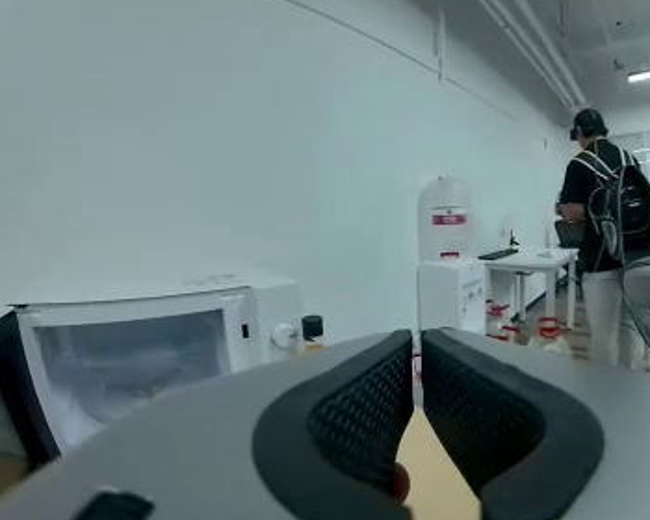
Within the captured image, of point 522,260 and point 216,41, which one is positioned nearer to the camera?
point 216,41

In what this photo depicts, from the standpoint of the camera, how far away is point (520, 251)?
6.877ft

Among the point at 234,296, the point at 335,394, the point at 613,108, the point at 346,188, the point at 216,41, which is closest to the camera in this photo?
the point at 335,394

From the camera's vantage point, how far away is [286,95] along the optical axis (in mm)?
1098

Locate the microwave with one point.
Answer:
[142,355]

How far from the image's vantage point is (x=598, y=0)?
1.409 metres

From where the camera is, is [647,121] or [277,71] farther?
[647,121]

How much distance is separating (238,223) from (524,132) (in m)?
3.143

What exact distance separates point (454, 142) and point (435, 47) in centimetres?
75.5

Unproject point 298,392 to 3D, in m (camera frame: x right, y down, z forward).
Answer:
(-0.008, 0.036, 0.077)

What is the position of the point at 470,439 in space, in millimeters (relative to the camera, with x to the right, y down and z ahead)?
(42, 60, 78)

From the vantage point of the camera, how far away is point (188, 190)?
0.979 m

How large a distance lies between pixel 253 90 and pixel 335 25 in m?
0.625

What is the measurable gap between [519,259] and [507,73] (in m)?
2.168

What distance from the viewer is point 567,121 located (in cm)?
329.0

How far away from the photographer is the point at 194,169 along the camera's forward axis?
3.196 feet

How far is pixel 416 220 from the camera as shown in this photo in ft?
5.192

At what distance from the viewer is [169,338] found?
649mm
